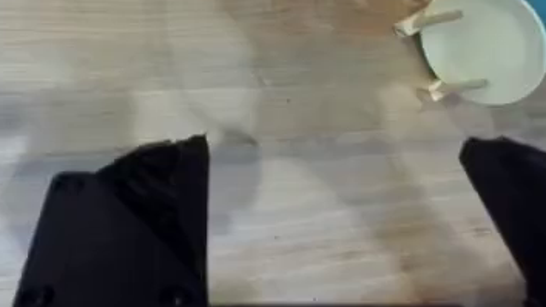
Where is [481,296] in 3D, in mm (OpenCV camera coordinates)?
(208, 143, 608)

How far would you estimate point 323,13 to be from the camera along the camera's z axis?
0.519m

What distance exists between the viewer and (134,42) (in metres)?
0.448

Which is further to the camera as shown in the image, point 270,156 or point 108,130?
point 270,156

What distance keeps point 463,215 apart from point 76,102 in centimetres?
39.4

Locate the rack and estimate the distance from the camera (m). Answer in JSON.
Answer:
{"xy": [440, 87], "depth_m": 0.553}

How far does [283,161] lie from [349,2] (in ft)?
0.535

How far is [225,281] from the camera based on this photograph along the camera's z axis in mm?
492

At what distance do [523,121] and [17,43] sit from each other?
50.7 cm

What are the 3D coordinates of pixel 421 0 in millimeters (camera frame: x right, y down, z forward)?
(145, -151, 564)

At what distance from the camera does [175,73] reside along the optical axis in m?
0.464

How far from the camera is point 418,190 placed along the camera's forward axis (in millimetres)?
572

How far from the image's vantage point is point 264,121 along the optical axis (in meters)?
0.500

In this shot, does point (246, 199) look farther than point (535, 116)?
No

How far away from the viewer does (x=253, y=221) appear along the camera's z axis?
0.501 meters

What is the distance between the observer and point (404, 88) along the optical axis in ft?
1.837

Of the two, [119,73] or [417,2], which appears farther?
[417,2]

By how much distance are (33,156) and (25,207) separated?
4.0cm
